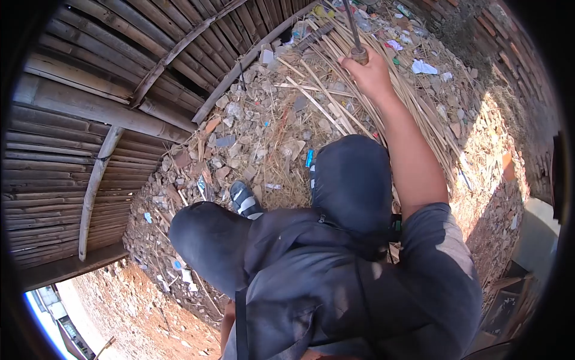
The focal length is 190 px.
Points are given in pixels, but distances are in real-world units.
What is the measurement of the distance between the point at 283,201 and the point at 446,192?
1.868 feet

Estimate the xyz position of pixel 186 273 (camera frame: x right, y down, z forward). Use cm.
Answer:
(-53.1, 51.7, 78.8)

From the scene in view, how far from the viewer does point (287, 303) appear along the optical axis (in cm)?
24.0

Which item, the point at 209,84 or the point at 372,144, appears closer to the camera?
the point at 372,144

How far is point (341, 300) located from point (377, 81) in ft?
1.135

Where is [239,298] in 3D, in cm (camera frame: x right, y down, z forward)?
(-7.3, 19.6, 24.6)

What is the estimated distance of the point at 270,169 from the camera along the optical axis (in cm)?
72.0

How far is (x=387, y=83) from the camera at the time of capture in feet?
0.845

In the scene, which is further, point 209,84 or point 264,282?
point 209,84

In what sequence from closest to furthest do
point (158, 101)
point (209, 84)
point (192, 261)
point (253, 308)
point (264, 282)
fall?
point (253, 308) → point (264, 282) → point (192, 261) → point (158, 101) → point (209, 84)

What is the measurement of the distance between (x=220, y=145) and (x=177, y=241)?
489 mm

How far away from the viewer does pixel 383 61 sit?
0.831 feet

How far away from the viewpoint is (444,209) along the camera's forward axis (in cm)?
22.5

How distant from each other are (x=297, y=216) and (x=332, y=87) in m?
0.616

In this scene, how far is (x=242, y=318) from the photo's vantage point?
0.211 meters

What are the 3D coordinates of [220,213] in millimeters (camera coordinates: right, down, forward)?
(-159, 88, 430)

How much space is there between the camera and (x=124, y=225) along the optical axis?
0.769 metres

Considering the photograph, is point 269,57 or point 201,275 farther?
point 269,57

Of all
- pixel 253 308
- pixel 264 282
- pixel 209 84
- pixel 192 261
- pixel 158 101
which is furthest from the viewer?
pixel 209 84

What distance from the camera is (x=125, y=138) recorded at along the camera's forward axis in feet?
1.754

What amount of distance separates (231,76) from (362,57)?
0.618 m

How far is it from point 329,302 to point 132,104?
0.726m

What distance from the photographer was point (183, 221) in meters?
0.371
